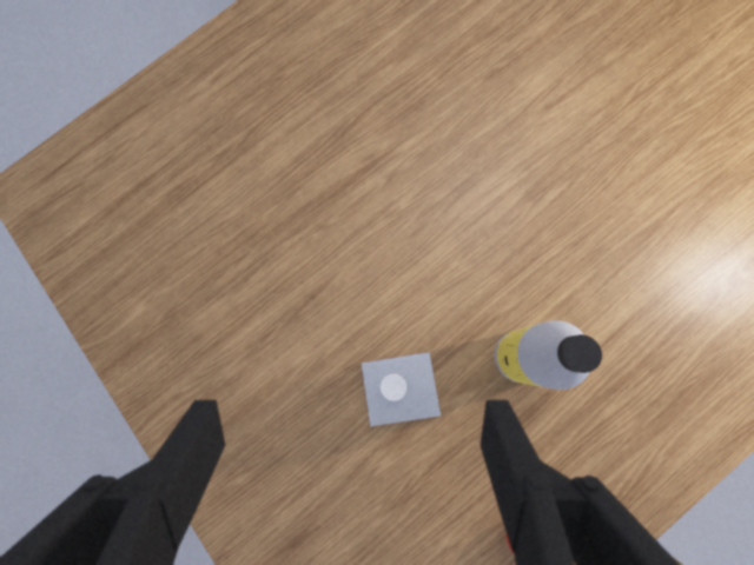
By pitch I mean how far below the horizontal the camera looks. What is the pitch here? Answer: 78°
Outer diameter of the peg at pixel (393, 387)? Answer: 0.030 m
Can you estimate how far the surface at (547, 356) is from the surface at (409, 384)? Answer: 0.184 m
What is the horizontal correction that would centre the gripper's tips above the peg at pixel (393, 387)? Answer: 0.008 m
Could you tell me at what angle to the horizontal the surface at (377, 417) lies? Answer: 0°
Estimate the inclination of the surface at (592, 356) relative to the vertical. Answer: 90°
